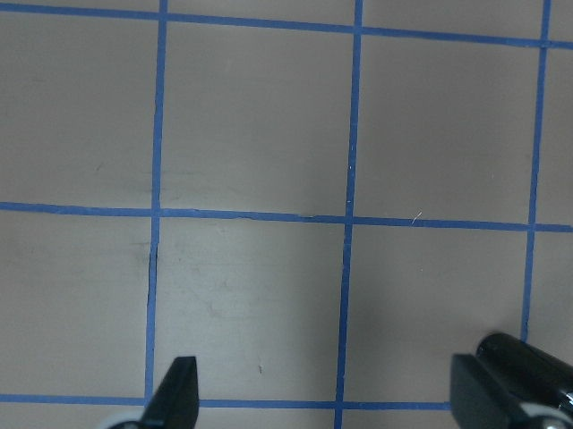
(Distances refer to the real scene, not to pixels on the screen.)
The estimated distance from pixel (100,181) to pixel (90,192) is 0.7in.
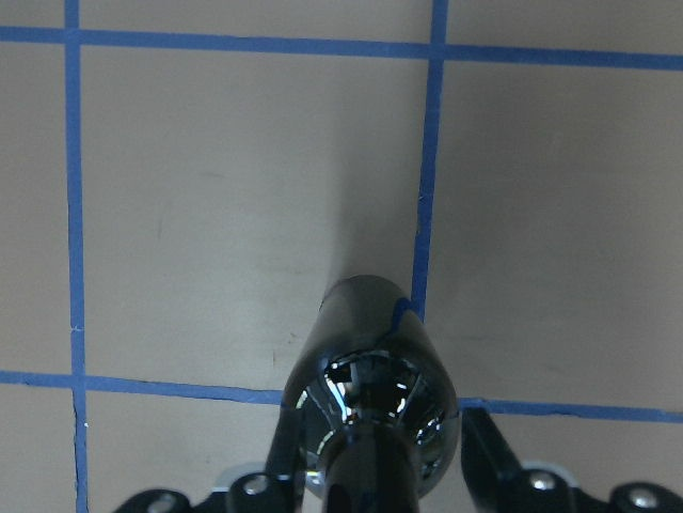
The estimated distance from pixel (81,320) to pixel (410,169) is 10.0in.
